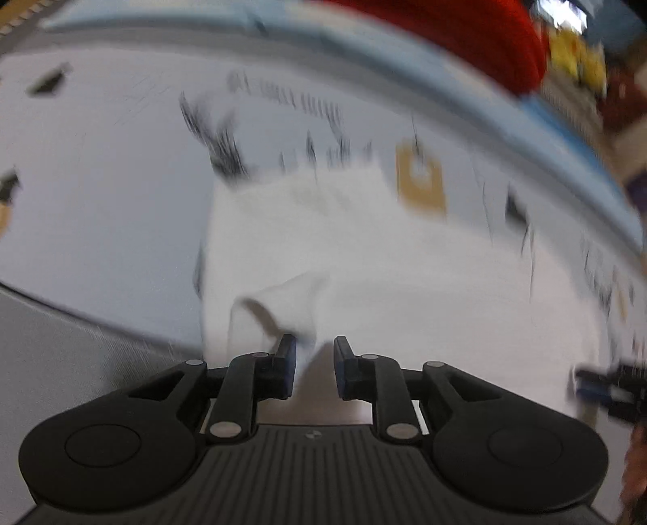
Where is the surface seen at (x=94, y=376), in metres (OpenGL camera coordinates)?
(-0.134, -0.065, -0.136)

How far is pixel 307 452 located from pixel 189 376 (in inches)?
1.89

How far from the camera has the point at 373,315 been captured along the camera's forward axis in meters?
0.208

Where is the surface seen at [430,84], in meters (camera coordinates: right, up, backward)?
(0.180, 0.292, -0.383)

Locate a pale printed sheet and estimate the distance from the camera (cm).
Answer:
(101, 182), 18.1 cm

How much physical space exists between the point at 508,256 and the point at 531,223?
109 mm

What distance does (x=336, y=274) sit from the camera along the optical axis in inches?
8.31

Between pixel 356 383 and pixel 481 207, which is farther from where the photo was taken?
pixel 481 207

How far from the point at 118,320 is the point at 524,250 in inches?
16.16

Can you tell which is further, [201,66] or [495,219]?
[495,219]

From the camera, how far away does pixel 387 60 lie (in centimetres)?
36.3

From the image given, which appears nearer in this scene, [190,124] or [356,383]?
[356,383]

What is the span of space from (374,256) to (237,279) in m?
0.105

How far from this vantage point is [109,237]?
0.170m

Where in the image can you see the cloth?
(299, 295)

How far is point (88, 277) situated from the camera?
15.6cm

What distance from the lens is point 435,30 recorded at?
1.389 feet

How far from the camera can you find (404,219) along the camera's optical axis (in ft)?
0.833

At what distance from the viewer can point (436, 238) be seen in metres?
0.258

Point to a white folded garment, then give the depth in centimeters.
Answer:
(364, 259), 22.4 centimeters
